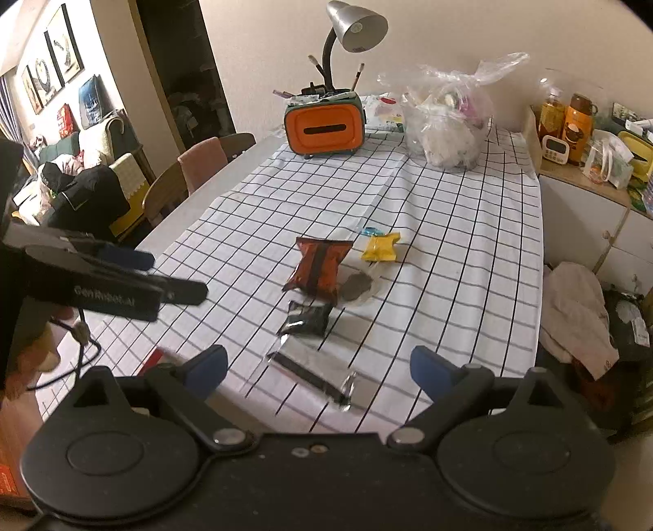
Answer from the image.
**In terms of depth, which comes first from the camera: pixel (463, 52) or pixel (96, 273)?**
Pixel (96, 273).

**quick q: pixel (405, 280) farther from cam than pixel (256, 215)? (Y/N)**
N.

**Find the distance between pixel (582, 281) and the camera.**
24.1 in.

**Estimate depth: pixel (295, 367).**
14.2 in.

**Compute the depth of pixel (367, 306) in camera coordinates.**
16.9 in.

